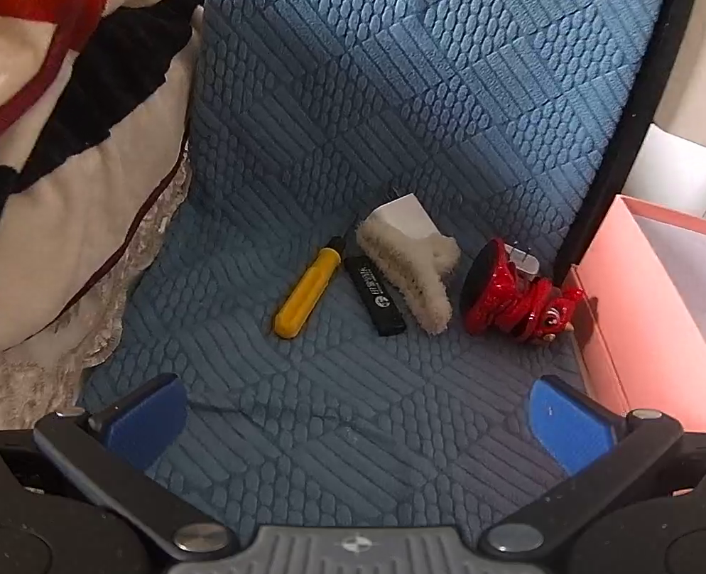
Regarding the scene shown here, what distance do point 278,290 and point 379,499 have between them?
17.8 centimetres

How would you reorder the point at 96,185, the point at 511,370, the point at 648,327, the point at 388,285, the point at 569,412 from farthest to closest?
the point at 388,285 → the point at 511,370 → the point at 648,327 → the point at 96,185 → the point at 569,412

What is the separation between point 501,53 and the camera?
0.376 m

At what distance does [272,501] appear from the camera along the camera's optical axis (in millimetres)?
291

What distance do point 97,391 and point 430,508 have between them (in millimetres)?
221

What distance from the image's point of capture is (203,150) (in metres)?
0.426

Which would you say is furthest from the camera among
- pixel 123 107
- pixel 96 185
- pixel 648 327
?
pixel 648 327

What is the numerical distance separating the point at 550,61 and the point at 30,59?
14.46 inches

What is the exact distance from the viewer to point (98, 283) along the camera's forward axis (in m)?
0.310

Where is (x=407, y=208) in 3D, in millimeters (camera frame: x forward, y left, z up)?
(461, -47, 68)

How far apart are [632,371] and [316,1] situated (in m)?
0.368

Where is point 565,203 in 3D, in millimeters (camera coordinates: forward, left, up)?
(445, -189, 73)

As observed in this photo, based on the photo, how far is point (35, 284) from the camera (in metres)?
0.224

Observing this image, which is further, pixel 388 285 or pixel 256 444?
pixel 388 285

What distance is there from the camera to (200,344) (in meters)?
0.358

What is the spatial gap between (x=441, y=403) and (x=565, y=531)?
0.312 m

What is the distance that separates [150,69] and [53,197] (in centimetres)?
14.9

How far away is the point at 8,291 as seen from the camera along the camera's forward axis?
20.5 cm

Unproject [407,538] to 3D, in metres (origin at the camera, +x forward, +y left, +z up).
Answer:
(0.062, -0.007, -0.032)

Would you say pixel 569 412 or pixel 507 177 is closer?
pixel 569 412

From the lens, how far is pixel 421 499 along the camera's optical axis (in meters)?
0.310

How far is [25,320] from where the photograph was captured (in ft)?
0.709

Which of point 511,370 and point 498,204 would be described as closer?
point 511,370
